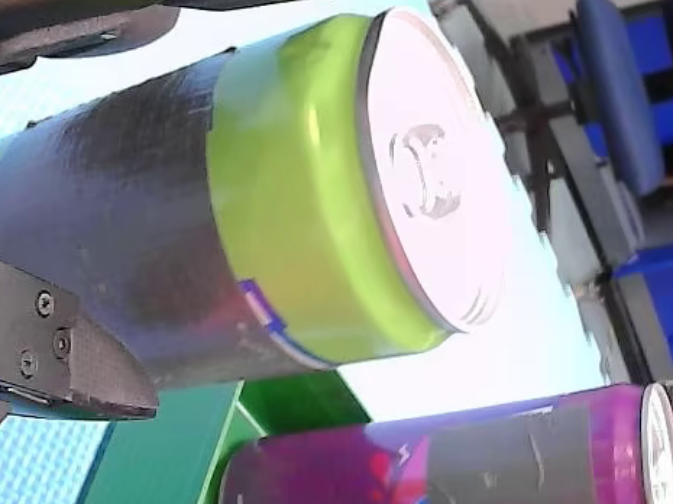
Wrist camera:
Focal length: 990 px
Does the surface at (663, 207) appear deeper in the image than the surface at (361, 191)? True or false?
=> true
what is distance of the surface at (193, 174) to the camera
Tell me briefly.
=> Roughly 147 mm.
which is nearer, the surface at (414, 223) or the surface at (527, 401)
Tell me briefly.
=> The closer one is the surface at (414, 223).
